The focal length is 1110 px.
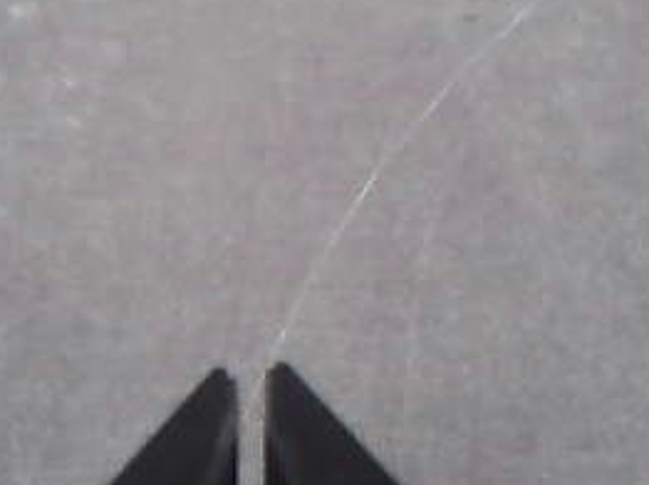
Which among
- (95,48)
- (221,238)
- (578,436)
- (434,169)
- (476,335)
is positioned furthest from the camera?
(95,48)

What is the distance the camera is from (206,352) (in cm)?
30.1

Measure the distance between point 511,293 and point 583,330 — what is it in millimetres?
23

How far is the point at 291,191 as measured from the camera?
36.2 centimetres

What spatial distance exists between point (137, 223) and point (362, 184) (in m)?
0.08

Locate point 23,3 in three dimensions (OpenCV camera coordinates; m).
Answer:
(-0.125, -0.099, 0.452)

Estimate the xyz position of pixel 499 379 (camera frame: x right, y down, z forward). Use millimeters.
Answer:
(46, 36, 303)

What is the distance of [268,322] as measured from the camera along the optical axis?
31.2 cm

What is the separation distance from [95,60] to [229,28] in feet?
0.19

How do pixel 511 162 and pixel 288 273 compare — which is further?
pixel 511 162

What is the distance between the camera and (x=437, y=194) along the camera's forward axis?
367 mm

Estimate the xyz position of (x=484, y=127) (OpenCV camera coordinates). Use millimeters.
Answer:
(57, -41, 402)

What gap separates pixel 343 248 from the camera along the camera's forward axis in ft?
1.12

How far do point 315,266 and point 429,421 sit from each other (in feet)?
0.21

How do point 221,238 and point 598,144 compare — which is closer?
point 221,238

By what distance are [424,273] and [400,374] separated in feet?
0.14

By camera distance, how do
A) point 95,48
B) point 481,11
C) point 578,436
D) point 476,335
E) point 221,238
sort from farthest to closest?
point 481,11, point 95,48, point 221,238, point 476,335, point 578,436

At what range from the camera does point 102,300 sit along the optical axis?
31.3 cm

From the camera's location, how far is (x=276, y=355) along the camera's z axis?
0.30m

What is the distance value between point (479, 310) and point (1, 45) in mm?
217

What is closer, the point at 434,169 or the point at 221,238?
the point at 221,238

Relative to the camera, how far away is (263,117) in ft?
1.30

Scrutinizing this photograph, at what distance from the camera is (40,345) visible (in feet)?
0.98
